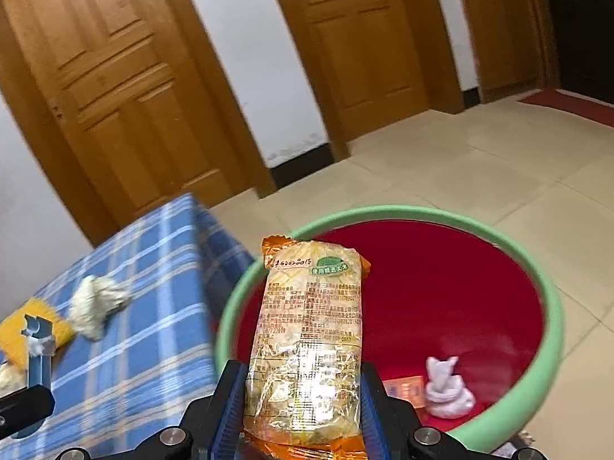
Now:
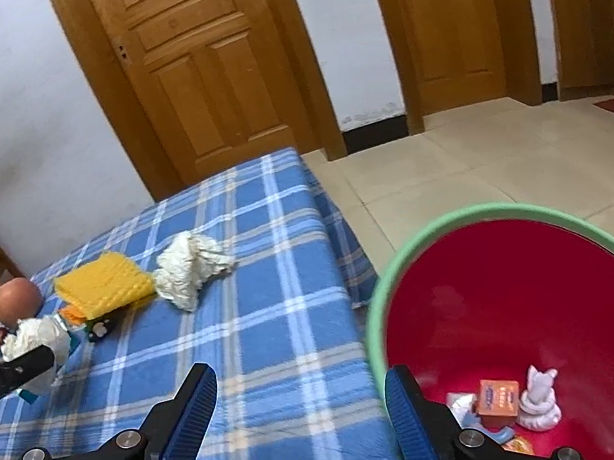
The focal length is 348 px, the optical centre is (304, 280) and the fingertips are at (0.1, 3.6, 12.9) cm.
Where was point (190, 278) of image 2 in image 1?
[93, 312]
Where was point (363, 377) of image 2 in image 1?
[206, 369]
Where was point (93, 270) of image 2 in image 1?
[18, 315]
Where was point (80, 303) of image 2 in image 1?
[8, 343]
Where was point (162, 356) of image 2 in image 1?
[76, 377]
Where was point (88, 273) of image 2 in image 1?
[15, 318]
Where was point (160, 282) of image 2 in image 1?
[72, 318]
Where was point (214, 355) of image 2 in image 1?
[109, 370]
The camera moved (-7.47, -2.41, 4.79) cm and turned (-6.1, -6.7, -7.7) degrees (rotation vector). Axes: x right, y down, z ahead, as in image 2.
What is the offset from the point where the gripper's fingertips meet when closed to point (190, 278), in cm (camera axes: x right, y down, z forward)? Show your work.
In image 1: (93, 312)
Lens distortion: too large to triangulate
Depth by eye ~ 24.8 cm
Right of the camera ~ -8.4 cm
Down from the camera ~ -0.2 cm
From the fingertips = (right, down, depth) - fingertips = (-8.4, -0.2, 24.8) - (0.1, 3.6, 12.9) = (-8.5, -3.8, 11.9) cm
Is that point where the fingertips would close? no
